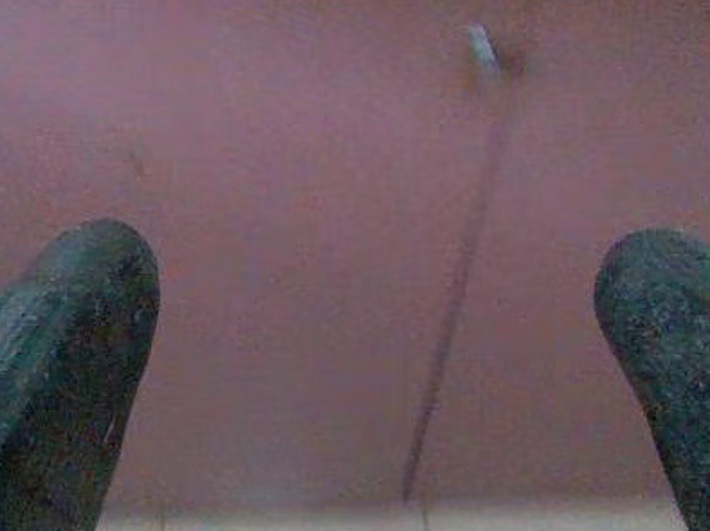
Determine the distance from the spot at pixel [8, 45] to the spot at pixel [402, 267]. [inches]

Approximately 11.4 in.

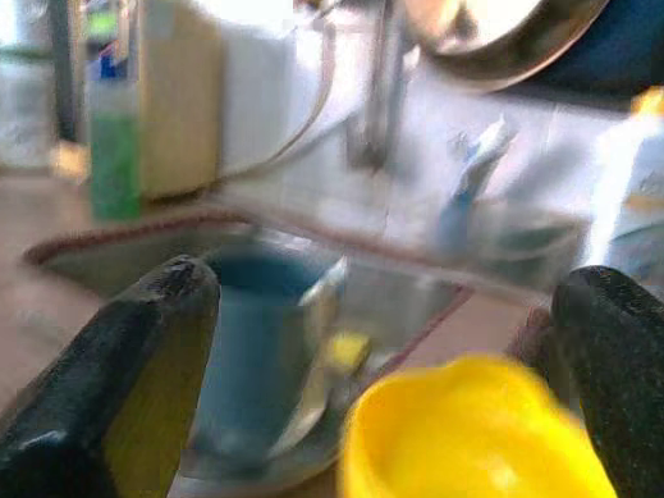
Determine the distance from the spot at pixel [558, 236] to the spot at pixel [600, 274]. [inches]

Approximately 18.7 in.

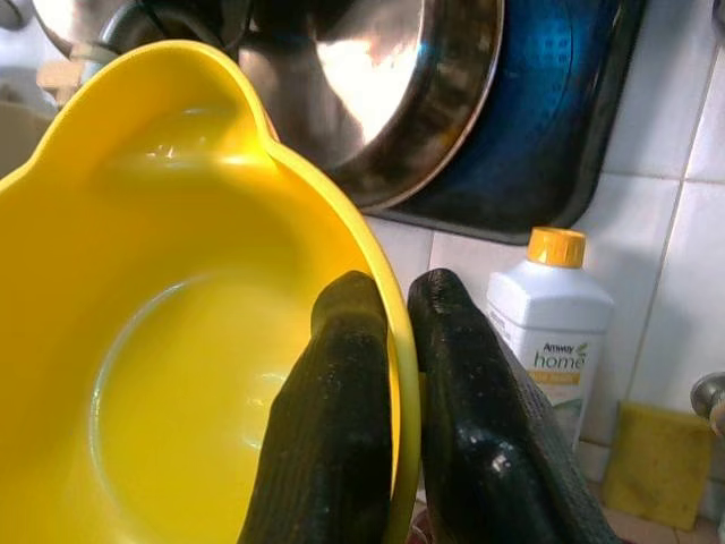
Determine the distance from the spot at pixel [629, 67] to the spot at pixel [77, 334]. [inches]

Approximately 15.9 in.

